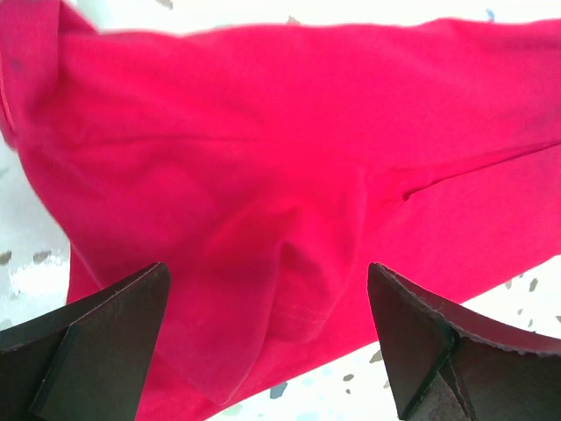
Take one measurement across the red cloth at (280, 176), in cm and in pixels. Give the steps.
Physical span ≈ 23.5 cm
Edges: (280, 24), (280, 381)
Apparent span = 381 − 24 = 357 px
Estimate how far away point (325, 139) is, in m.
0.211
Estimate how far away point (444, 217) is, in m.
0.280
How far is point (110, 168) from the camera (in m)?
0.179
